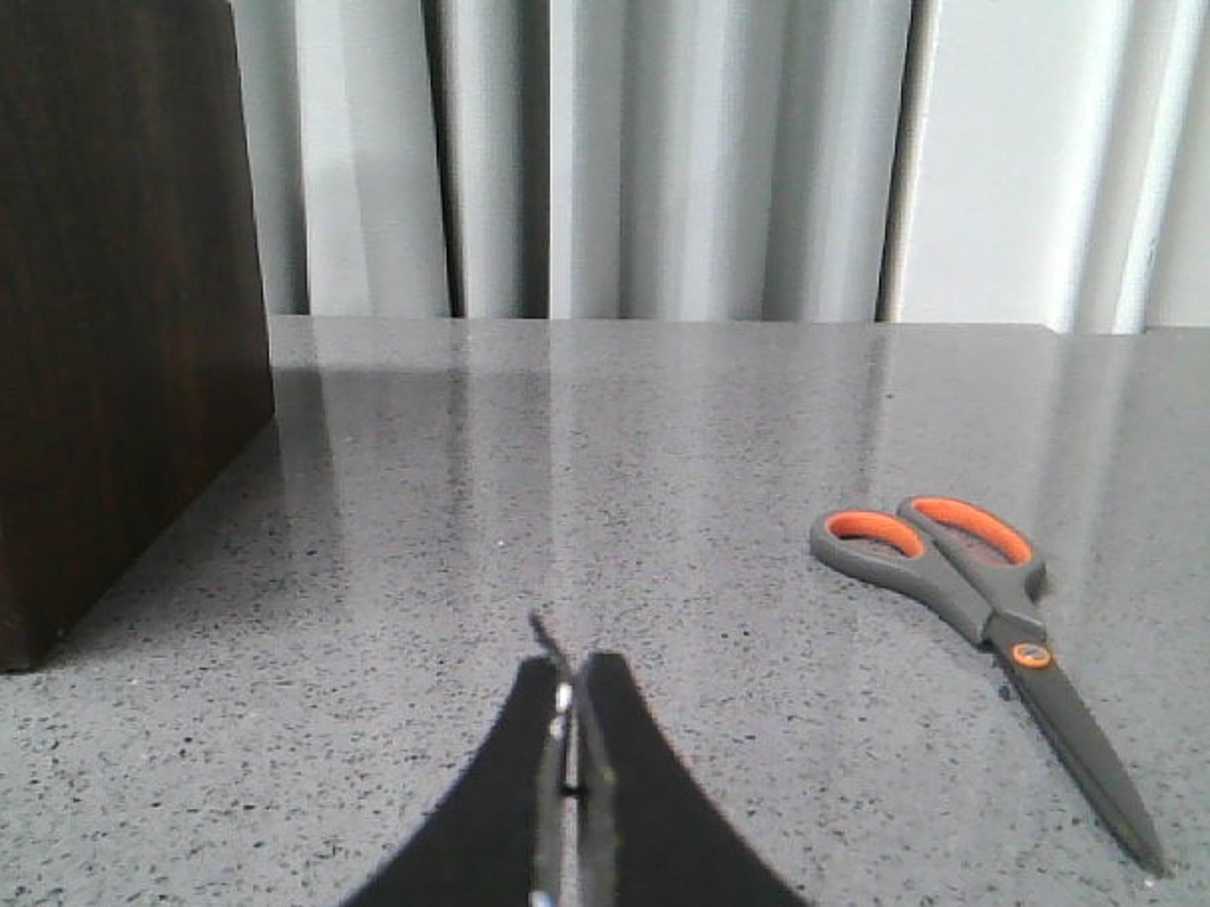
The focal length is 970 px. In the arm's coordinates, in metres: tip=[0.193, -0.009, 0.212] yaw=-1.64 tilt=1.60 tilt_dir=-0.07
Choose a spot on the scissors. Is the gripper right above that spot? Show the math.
Scissors: pixel (991, 628)
Where the gripper would land: below the picture
Offset right in the picture ~ 0.128 m
Offset up in the picture ~ 0.178 m
Picture right, in the arm's axes = (cos(yaw), sin(yaw)) = (cos(-1.64), sin(-1.64)) = (-0.069, -0.998)
Picture up, in the arm's axes = (-sin(yaw), cos(yaw)) = (0.998, -0.069)
Move = offset right * picture right + offset up * picture up = 0.128 * (-0.069, -0.998) + 0.178 * (0.998, -0.069) = (0.169, -0.140) m
Goal = tip + move = (0.193, -0.009) + (0.169, -0.140) = (0.362, -0.149) m
Length of the move = sqrt(0.169**2 + (-0.140)**2) = 0.219 m
Lined up (within 0.02 m)? 0.219 >= 0.02, so no
